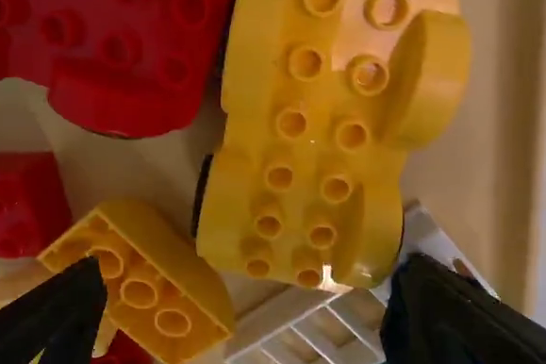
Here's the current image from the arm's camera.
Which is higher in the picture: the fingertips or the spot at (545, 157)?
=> the spot at (545, 157)
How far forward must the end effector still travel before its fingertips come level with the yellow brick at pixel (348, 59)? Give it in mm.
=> 20
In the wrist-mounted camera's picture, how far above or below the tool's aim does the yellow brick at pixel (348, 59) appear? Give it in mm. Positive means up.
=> +51
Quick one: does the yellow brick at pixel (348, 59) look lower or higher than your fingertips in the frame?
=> higher
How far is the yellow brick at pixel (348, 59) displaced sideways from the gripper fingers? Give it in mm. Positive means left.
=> -23
